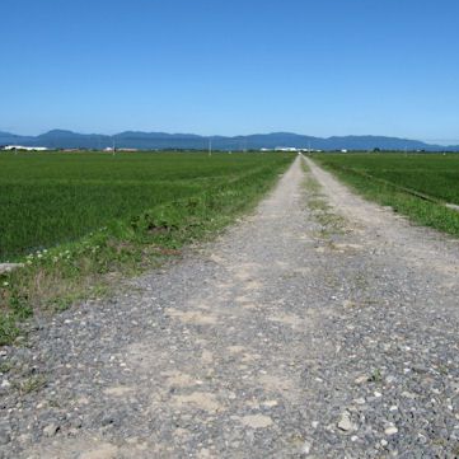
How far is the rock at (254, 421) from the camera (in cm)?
400.0
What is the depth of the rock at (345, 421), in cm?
397.7
